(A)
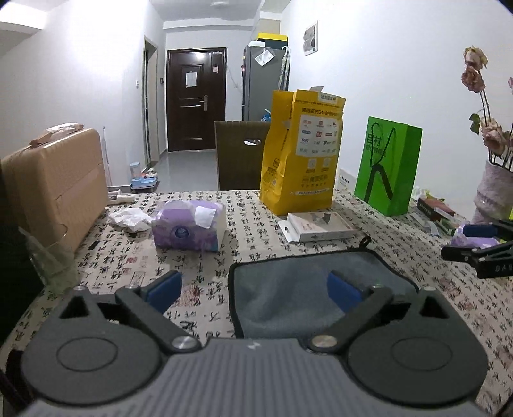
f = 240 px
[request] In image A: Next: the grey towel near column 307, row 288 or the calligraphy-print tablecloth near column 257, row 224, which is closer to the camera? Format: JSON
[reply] {"estimate": "grey towel"}
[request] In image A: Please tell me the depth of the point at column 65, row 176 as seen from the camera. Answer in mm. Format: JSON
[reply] {"estimate_mm": 356}
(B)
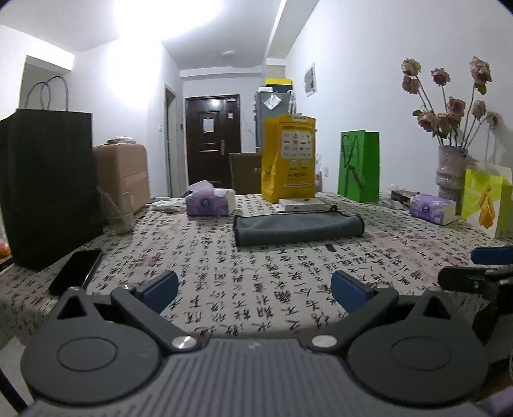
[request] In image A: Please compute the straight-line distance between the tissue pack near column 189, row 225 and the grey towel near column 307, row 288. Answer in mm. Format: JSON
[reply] {"estimate_mm": 233}
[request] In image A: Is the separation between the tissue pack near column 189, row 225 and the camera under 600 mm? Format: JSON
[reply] {"estimate": true}
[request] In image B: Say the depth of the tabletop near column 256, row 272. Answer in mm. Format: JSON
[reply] {"estimate_mm": 375}
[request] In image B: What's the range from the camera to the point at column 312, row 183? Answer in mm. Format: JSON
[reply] {"estimate_mm": 861}
